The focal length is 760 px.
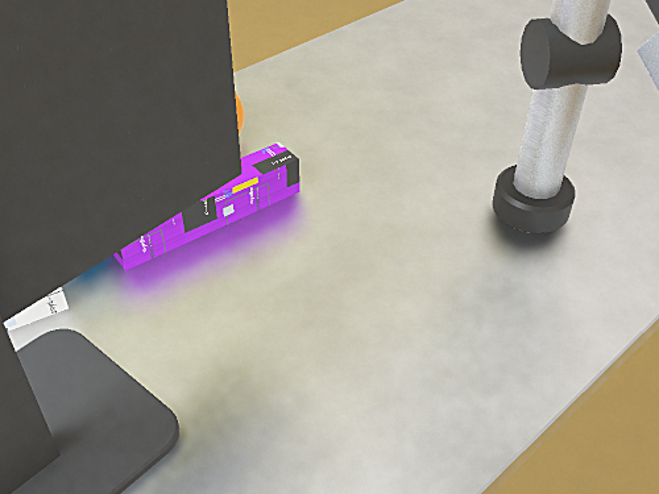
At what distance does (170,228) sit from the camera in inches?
29.20

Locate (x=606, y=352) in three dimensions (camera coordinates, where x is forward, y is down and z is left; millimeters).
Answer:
(669, 93, -246)

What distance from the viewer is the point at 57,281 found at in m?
0.531

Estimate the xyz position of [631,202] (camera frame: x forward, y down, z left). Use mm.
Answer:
(822, -49, -330)

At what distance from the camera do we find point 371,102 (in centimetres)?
96.3

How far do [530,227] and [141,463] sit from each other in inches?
17.31

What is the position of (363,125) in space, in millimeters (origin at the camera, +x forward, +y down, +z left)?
(924, -147, -41)

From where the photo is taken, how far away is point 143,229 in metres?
0.572

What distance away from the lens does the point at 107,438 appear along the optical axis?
1.938ft

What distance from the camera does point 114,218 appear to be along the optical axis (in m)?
0.544

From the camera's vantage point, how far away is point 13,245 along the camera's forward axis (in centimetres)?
48.8

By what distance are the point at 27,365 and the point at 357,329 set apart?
0.927ft

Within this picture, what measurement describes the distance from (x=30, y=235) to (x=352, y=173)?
0.428m

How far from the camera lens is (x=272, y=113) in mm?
940

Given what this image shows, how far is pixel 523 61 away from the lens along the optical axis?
0.701m
